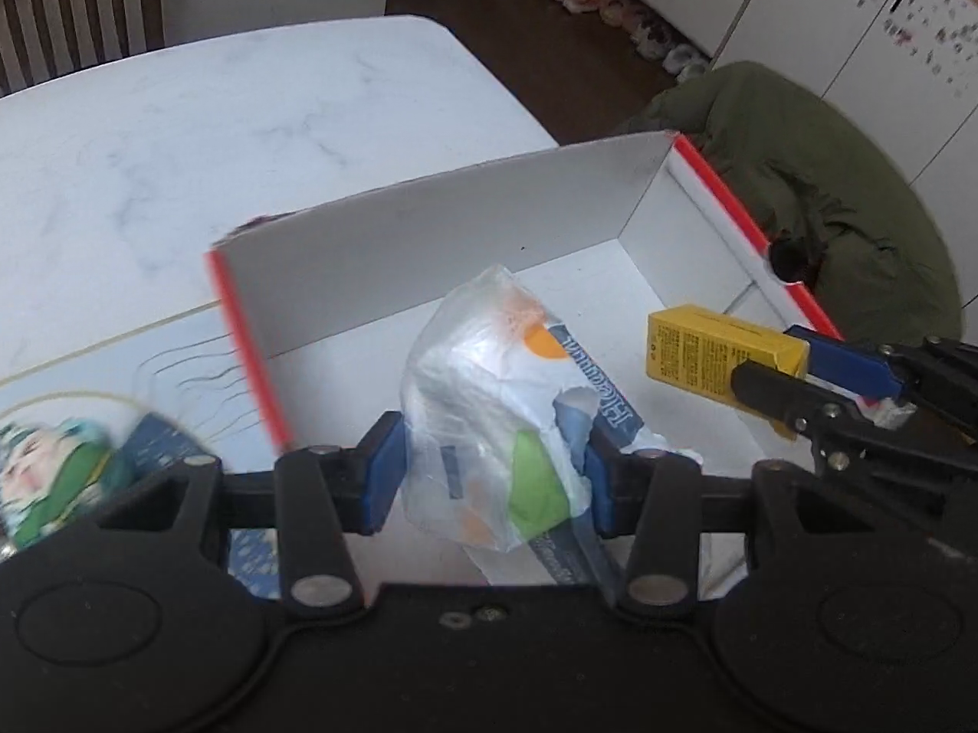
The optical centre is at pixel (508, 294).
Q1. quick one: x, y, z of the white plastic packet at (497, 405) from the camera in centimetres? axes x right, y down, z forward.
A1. (0.1, 2.5, 12.6)

